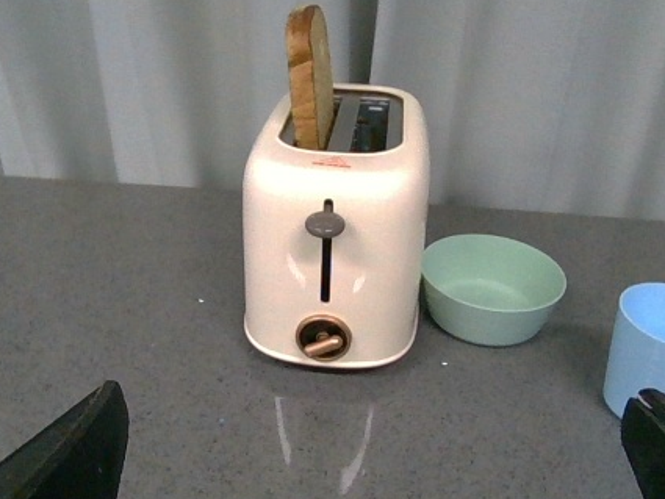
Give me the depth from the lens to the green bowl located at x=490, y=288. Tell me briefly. Maybe 57.8 centimetres.
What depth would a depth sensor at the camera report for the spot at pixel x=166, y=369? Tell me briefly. Maybe 46.8 centimetres.
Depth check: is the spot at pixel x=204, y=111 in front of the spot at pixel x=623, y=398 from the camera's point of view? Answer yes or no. No.
